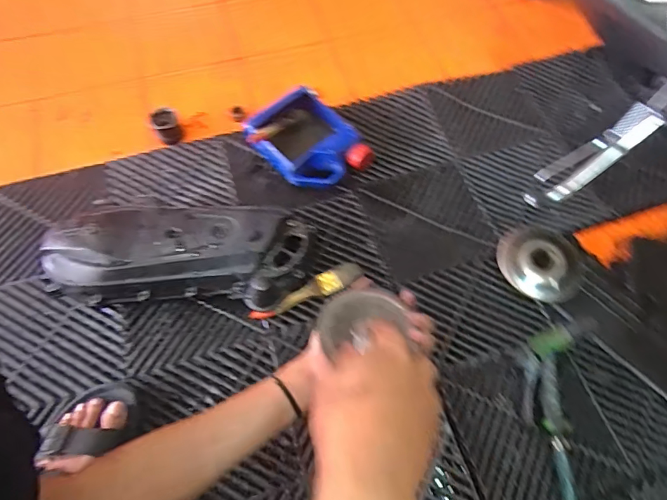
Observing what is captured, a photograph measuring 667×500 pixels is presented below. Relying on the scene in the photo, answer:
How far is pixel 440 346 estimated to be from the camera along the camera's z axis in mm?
656

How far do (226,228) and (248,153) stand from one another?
21.2cm

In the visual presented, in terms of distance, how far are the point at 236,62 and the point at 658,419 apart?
98.5cm

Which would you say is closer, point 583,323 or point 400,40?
point 583,323

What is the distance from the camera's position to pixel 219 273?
661 millimetres

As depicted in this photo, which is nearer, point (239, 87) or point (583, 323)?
point (583, 323)

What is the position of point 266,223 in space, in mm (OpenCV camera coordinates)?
(-98, -39, 669)

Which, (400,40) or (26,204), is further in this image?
(400,40)

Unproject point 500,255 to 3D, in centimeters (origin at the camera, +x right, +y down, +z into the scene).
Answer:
(26.6, 0.8, 70.0)

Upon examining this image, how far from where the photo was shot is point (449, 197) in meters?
0.771

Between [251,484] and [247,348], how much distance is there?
17.7 cm

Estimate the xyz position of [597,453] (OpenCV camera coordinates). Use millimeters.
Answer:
(354, 273, 585)

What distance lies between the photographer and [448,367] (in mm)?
643

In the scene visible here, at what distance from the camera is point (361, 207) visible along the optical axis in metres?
0.777

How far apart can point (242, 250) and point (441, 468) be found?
0.403m

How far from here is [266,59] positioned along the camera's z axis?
3.185 feet

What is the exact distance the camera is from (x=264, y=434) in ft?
1.503

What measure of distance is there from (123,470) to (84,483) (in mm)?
30

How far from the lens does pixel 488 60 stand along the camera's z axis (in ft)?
3.872

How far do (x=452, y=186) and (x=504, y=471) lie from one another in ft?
1.477

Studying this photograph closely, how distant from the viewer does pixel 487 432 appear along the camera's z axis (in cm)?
60.4

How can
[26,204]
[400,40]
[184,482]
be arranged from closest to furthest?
[184,482] < [26,204] < [400,40]

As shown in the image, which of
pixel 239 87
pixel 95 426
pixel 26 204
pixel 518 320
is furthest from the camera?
pixel 239 87
